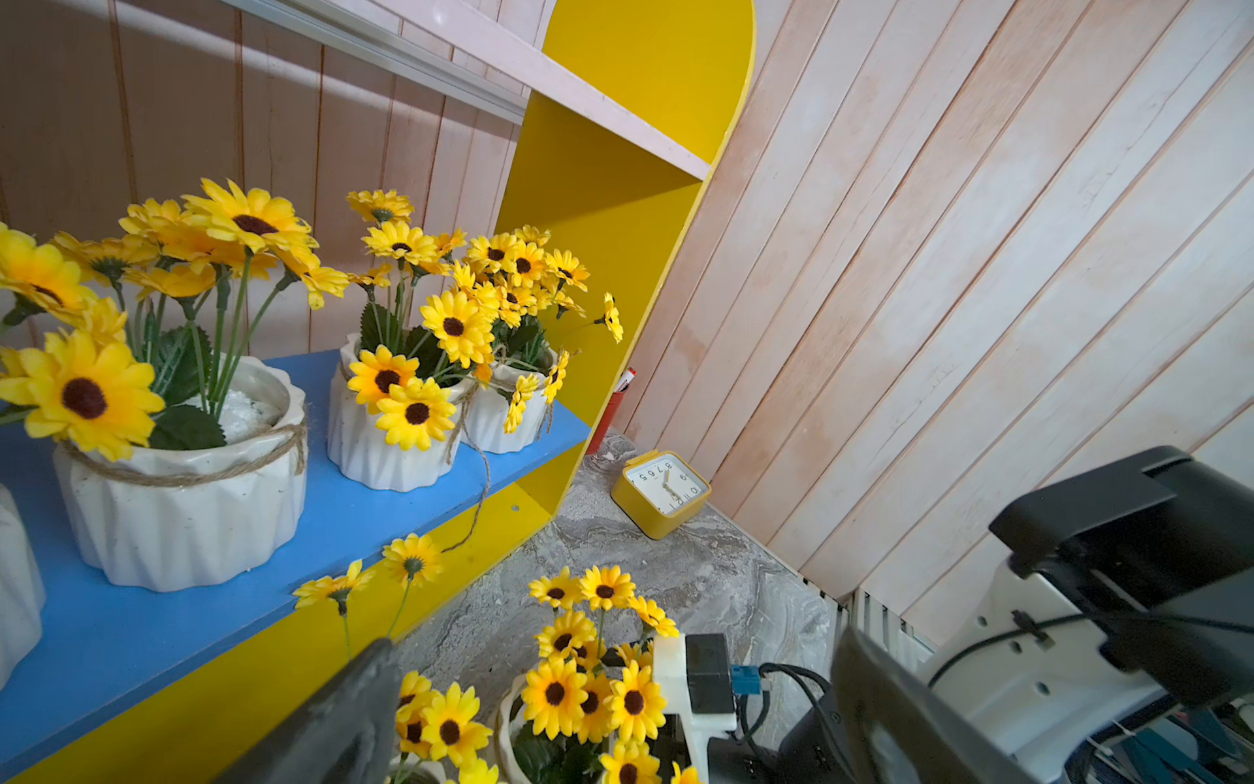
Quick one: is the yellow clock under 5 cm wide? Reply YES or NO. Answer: NO
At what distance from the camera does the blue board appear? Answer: Approx. 19.1 cm
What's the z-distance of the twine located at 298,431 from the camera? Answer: Approx. 22.3 cm
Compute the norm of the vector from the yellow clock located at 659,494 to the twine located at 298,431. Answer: Approx. 47.0 cm
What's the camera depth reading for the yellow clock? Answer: Approx. 62.3 cm
